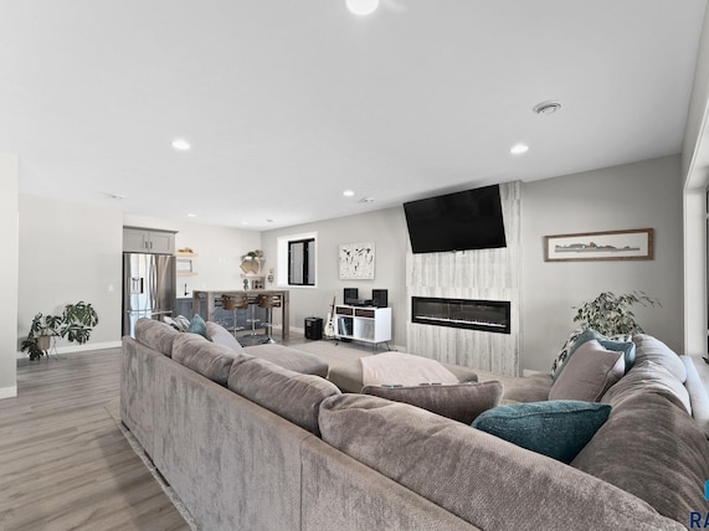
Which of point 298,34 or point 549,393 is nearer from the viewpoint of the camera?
point 298,34

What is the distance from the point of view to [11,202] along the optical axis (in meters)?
3.42

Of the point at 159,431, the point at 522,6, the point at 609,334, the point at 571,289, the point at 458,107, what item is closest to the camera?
the point at 522,6

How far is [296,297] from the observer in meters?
7.62

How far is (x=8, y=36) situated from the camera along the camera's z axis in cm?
169

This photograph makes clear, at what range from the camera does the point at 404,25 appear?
1640 millimetres

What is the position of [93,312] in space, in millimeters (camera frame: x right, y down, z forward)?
(-4072, 727, 5259)

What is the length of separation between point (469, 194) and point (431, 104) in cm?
234

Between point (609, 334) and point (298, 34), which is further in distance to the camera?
point (609, 334)

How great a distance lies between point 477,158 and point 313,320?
4.27 m

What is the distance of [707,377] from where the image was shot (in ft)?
6.81

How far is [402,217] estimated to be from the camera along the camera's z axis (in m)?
5.68

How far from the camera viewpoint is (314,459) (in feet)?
3.17

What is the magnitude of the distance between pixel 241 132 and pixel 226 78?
2.51 feet

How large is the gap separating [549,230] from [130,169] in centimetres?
489

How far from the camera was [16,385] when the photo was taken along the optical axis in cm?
353

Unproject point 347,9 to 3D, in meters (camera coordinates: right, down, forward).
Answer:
(-0.04, -1.15, 1.54)

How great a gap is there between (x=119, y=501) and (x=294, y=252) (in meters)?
6.40

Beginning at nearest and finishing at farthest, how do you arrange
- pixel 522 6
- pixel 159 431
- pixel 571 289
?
pixel 522 6 < pixel 159 431 < pixel 571 289

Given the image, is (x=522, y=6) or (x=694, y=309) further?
(x=694, y=309)

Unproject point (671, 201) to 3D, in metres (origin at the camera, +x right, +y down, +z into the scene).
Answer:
(3.10, -0.63, 3.43)

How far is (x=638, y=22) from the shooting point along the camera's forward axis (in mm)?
1639

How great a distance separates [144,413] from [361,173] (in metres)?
3.02
